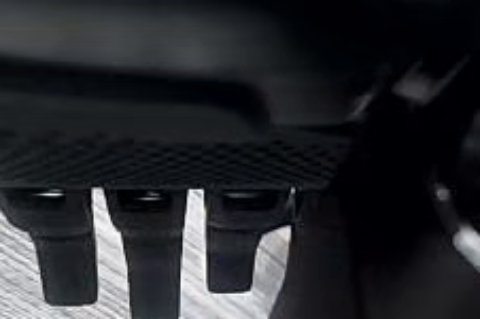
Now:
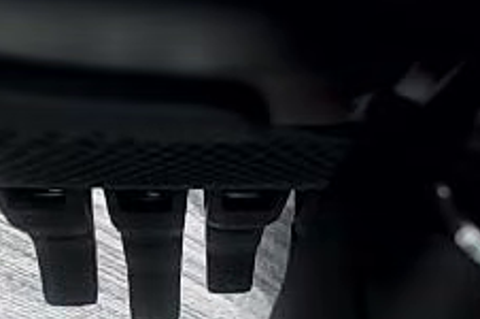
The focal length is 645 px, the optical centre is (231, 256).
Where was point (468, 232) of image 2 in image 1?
on the gripper
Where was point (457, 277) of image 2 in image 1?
on the gripper
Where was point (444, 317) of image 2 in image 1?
on the gripper
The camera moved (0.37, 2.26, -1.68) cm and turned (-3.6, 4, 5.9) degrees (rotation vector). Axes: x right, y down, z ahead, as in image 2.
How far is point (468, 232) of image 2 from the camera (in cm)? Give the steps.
Same point in image 1: it moves with the camera, so can't triangulate
Depth ≈ 5.4 cm
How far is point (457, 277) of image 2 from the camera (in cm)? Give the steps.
Same point in image 1: it moves with the camera, so can't triangulate
Depth ≈ 5.2 cm
